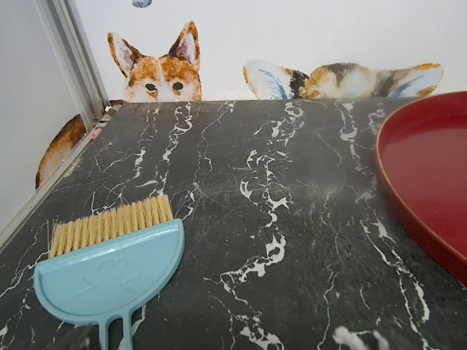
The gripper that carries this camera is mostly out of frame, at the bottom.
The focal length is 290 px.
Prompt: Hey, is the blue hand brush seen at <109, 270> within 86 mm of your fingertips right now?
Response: nope

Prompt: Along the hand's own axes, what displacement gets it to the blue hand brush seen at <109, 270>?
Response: 96 mm to the left, then 70 mm down, then 104 mm forward

